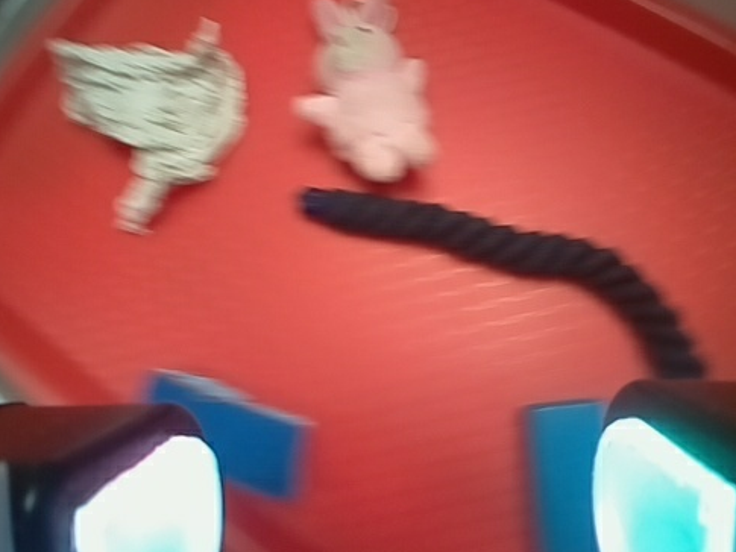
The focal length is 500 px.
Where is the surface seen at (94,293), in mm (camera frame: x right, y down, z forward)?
(-141, 9, 257)

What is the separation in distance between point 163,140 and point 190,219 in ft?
0.140

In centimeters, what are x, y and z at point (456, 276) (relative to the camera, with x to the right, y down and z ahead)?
(4.3, 0.0, 24.6)

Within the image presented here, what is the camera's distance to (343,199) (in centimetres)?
24.6

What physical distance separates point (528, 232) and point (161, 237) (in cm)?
18.6

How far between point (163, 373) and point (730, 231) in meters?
0.284

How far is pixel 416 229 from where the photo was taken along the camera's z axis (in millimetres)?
244

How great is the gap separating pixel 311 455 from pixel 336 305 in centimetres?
7.2

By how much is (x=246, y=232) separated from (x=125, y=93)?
0.098 m

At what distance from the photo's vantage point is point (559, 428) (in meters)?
0.220

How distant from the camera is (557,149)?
0.826 feet

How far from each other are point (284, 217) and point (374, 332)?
74 mm

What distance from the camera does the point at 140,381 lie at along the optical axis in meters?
0.248

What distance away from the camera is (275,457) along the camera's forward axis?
21.6 cm

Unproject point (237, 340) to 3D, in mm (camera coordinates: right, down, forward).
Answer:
(-64, 32, 249)

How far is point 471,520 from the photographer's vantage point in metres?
0.229

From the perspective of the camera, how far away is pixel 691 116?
0.821 feet

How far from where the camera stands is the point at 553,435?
0.721 ft
